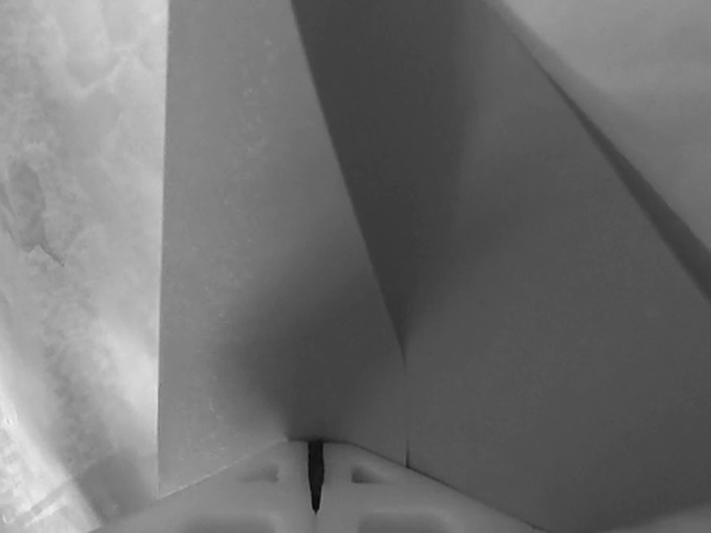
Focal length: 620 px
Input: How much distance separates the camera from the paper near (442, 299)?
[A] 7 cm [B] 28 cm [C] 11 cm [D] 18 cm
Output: A
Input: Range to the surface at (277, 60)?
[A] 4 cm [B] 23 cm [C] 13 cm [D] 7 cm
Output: D
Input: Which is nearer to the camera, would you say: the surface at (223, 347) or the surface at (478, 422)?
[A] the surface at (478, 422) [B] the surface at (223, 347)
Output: A
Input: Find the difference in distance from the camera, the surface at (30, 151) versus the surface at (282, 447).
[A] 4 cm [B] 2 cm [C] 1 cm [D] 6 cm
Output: D
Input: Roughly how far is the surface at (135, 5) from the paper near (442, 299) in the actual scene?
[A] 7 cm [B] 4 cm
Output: A
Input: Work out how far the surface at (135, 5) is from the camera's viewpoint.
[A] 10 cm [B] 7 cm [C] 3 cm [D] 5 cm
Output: A
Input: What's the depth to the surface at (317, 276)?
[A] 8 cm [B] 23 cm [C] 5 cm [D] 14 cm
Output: A
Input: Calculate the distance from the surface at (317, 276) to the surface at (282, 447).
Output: 3 cm.
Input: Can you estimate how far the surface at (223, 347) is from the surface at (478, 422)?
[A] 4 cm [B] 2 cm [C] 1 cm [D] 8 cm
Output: A
